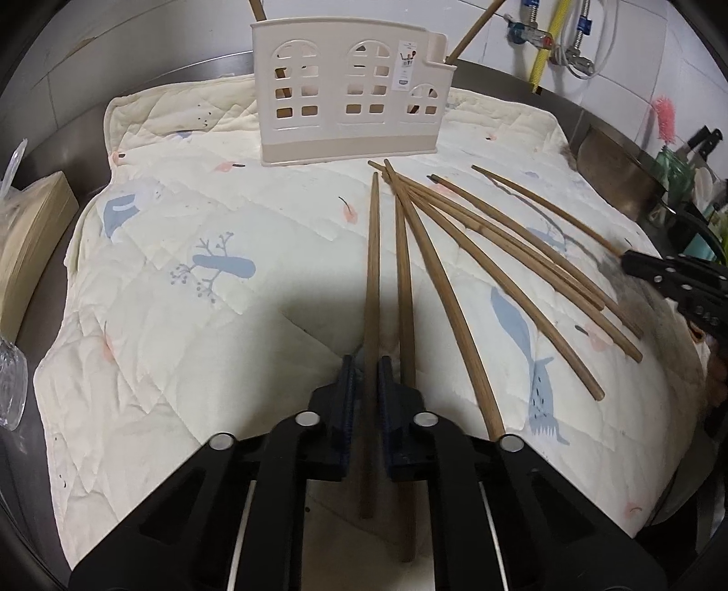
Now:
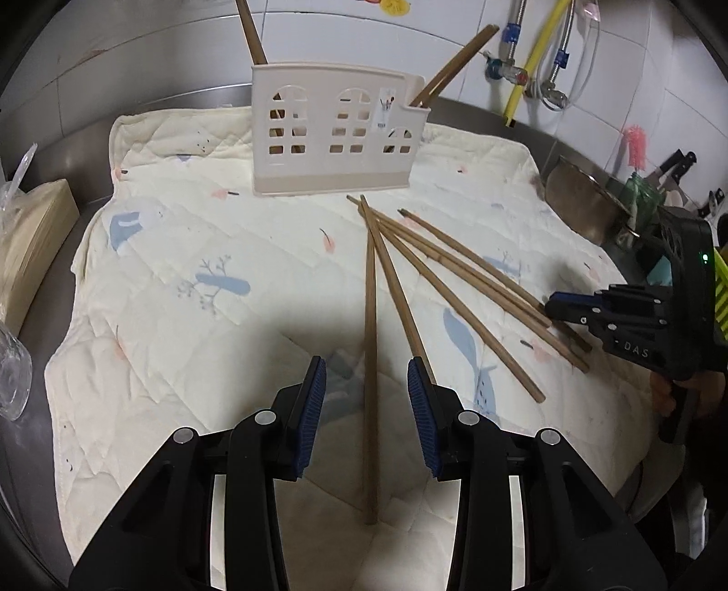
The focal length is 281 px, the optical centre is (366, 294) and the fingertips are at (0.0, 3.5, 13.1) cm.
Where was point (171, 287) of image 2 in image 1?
[165, 273]
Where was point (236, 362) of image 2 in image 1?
[237, 360]
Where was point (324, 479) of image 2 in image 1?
[348, 507]
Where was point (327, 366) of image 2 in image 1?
[351, 363]
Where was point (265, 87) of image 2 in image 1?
[268, 44]
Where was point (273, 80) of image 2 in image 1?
[277, 36]
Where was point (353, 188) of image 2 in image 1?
[375, 154]
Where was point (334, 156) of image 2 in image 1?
[352, 117]
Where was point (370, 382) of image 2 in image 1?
[407, 380]
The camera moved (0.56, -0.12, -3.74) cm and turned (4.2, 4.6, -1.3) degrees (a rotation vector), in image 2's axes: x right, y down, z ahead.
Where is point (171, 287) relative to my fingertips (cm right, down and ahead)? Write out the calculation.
In image 1: (165, 273)
Lens distortion: large, but it mostly cancels out here
Corrected for the turn = (165, 273) rotated by (-4.2, -4.6, 1.3) degrees = (130, 288)
Disparity in x = 130 - 171 = -41 px
Pixels from centre = 130 - 366 = -236 px
Depth = (focal length * move right - pixels from centre * move ahead) / disparity = (281 * 0.56 - (-236) * (-3.74)) / (-41) = (157.36 - 882.64) / (-41) = -725.28 / (-41) = 17.7 cm
Right of the camera: about -14.9 cm
Down from the camera: about -0.6 cm
Offset = (right, down, depth) - fingertips = (-14.9, -0.6, 17.7) - (0.0, 3.5, 13.1) = (-14.9, -4.1, 4.6) cm
If I closed now, would that point be between the fingertips? no
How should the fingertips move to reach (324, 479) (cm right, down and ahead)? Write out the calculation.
In image 1: (348, 507)
Lens distortion: too large to triangulate
Estimated depth: about 11.7 cm
Right of the camera: about -2.1 cm
Down from the camera: about 9.3 cm
Offset = (right, down, depth) - fingertips = (-2.1, 9.3, 11.7) - (0.0, 3.5, 13.1) = (-2.1, 5.8, -1.4) cm
If I closed now, would that point be between the fingertips? no
